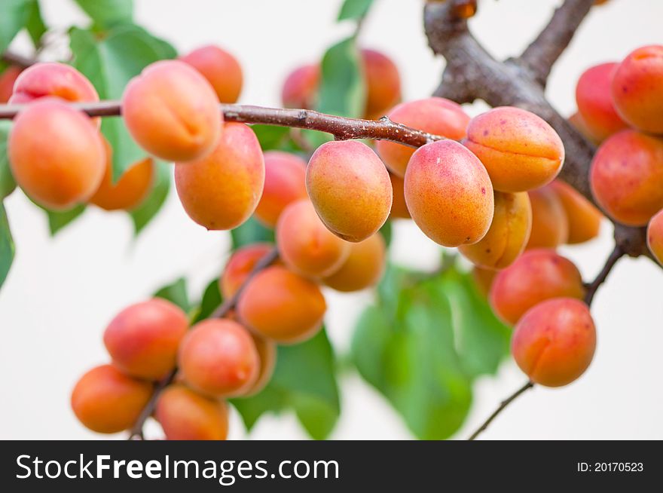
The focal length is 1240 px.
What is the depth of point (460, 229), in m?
0.588
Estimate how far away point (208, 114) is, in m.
0.544
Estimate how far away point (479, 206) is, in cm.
58.7
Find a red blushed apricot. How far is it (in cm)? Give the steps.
Position in the image: (56, 154)
Edges: (35, 102), (76, 203)
Apparent size = √((76 − 35)² + (203 − 102)²) = 109 px
True size ≈ 4.7 cm
Distance from the camera = focal length × true size / apparent size = 1240 × 4.7 / 109 = 53.5 cm
